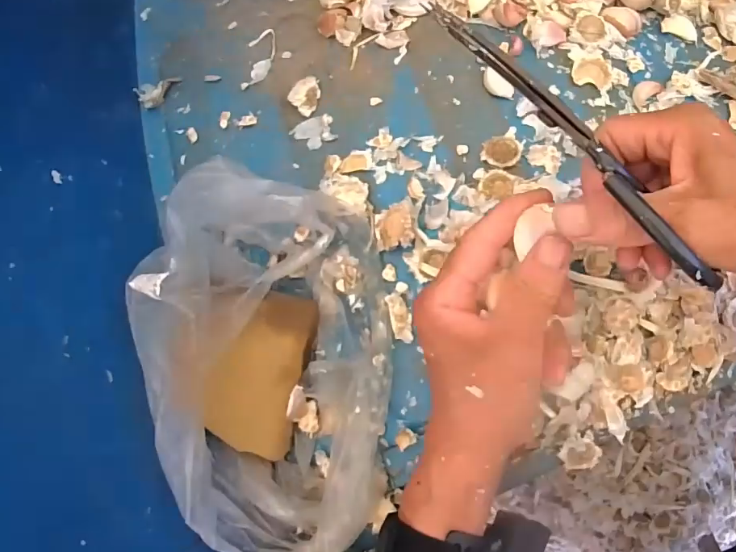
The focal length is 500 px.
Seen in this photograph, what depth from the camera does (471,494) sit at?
21.8 cm

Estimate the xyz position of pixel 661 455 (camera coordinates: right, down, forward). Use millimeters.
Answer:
(302, 188, 429)

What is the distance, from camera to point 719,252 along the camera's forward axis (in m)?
0.156

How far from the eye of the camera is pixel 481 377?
8.39 inches

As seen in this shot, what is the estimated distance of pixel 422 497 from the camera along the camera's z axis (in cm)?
21.9

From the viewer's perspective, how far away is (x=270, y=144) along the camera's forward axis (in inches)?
14.44

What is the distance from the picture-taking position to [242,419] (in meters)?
0.292

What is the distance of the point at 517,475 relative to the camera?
0.926ft

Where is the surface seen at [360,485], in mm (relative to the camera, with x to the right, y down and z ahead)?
(-9, 121, 275)

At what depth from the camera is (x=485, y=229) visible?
23.0cm

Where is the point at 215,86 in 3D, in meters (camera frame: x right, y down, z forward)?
(-0.137, -0.157, 0.384)

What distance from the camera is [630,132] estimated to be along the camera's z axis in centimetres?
19.4
